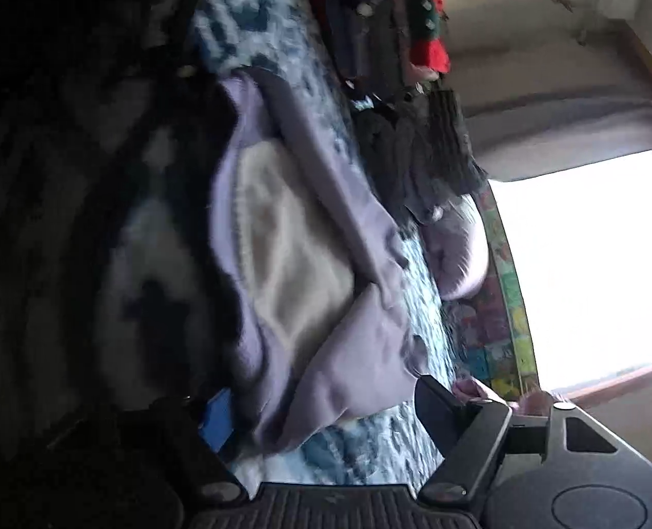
The distance between the lens and the surface at (407, 150) is 60 cm.
Relative to the camera, the surface at (414, 305) sits at a depth of 70 cm.
The scene depth at the surface at (223, 18) is 21 cm.
In this photo, of the surface at (250, 395) and the surface at (429, 234), the one closer to the camera is the surface at (250, 395).
A straight line from the surface at (223, 18) to the surface at (429, 234) would be 130 cm long.
From the viewpoint of this photo, the surface at (279, 245) is 20 cm away.
The distance from the camera to the surface at (322, 95) is 40 cm.
The segment joining the surface at (322, 95) and the surface at (250, 395) has a length of 36 cm.
